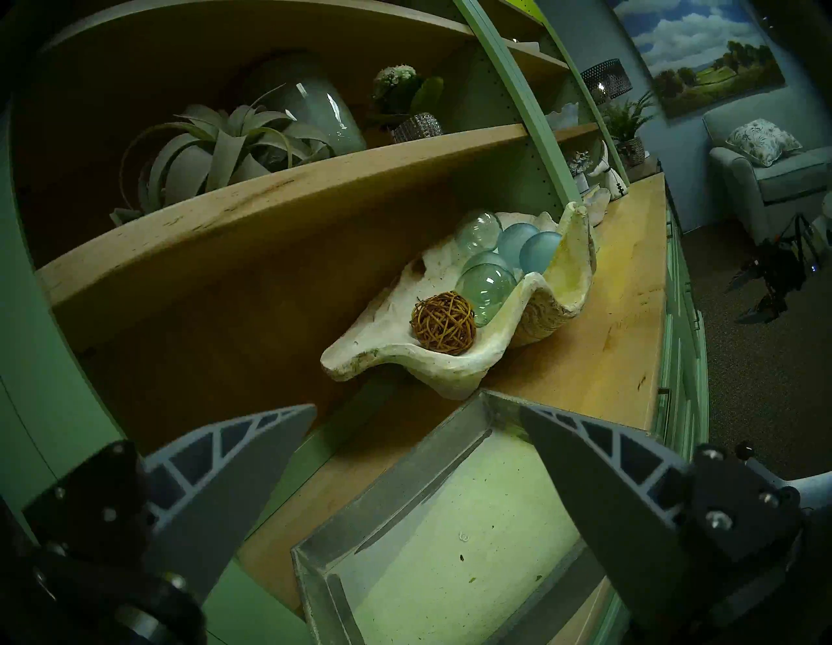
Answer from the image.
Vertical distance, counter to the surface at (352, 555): 0.0 centimeters
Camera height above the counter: 24.2 centimeters
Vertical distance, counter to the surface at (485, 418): 2.1 centimeters
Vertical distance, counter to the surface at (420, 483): 2.0 centimeters
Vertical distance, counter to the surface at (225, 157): 39.9 centimeters
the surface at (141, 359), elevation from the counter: 29.2 centimeters
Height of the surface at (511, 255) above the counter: 12.1 centimeters
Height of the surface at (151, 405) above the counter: 23.2 centimeters
